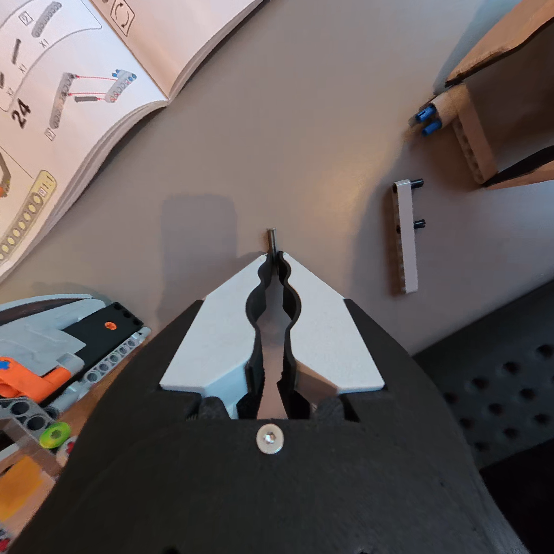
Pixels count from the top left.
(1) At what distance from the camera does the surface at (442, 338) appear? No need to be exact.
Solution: 17 centimetres
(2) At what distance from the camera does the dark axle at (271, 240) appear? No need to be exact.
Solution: 15 centimetres
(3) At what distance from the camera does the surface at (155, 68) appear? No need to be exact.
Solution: 12 centimetres
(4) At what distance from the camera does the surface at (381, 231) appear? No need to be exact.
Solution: 15 centimetres
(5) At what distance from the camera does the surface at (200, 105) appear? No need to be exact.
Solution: 13 centimetres
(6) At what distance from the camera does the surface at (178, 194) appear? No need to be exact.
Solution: 15 centimetres
